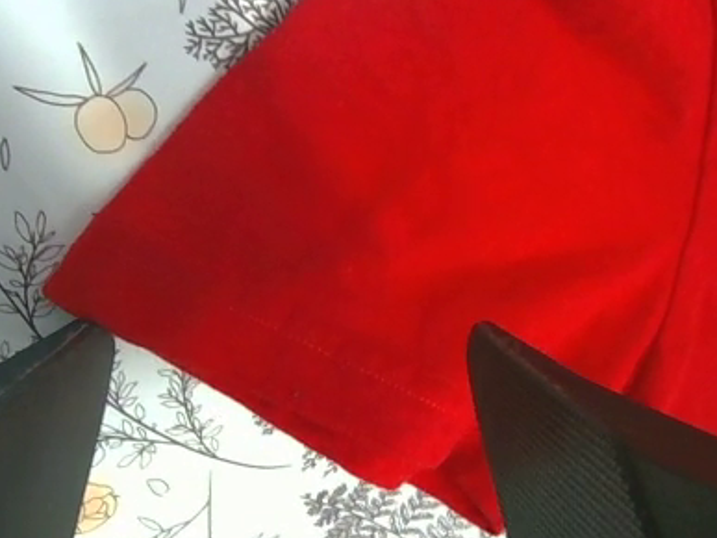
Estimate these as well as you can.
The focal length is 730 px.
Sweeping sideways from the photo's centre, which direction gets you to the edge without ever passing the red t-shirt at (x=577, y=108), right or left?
Left
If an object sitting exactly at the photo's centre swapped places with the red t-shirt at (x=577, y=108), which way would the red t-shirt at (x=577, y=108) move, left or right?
Left
